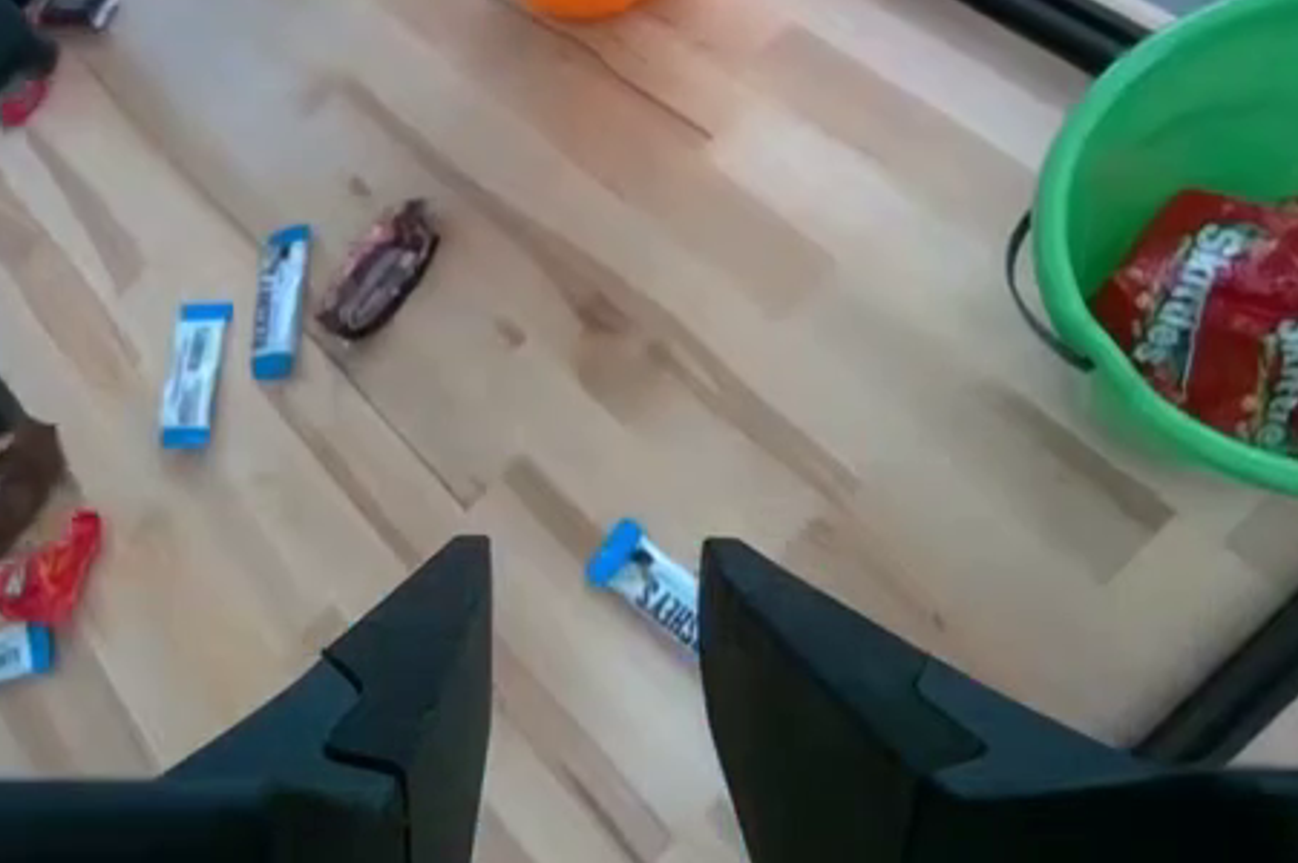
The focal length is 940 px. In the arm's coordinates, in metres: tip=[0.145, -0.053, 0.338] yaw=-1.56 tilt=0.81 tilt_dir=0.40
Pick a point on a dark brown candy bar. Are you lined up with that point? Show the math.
Dark brown candy bar: pixel (389, 263)
Spot straight below the gripper: (838, 745)
Offset right in the picture ≈ -0.213 m
Offset up in the picture ≈ 0.262 m
Picture right, in the arm's axes = (cos(yaw), sin(yaw)) = (cos(-1.56), sin(-1.56)) = (0.011, -1.000)
Picture up, in the arm's axes = (-sin(yaw), cos(yaw)) = (1.000, 0.011)
Move = offset right × picture right + offset up × picture up = -0.213 × (0.011, -1.000) + 0.262 × (1.000, 0.011) = (0.260, 0.216) m
Goal = tip + move = (0.145, -0.053) + (0.260, 0.216) = (0.405, 0.163) m
Distance to move = √(0.260² + 0.216²) = 0.338 m
Lined up (within 0.02 m)? 0.338 ≥ 0.02, so no
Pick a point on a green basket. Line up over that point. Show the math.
Green basket: pixel (1276, 102)
Spot straight below the gripper: (838, 745)
Offset right in the picture ≈ 0.183 m
Offset up in the picture ≈ 0.212 m
Picture right, in the arm's axes = (cos(yaw), sin(yaw)) = (cos(-1.56), sin(-1.56)) = (0.011, -1.000)
Picture up, in the arm's axes = (-sin(yaw), cos(yaw)) = (1.000, 0.011)
Move = offset right × picture right + offset up × picture up = 0.183 × (0.011, -1.000) + 0.212 × (1.000, 0.011) = (0.214, -0.181) m
Goal = tip + move = (0.145, -0.053) + (0.214, -0.181) = (0.359, -0.234) m
Distance to move = √(0.214² + (-0.181)²) = 0.280 m
Already lined up (within 0.02 m)? 0.280 ≥ 0.02, so no
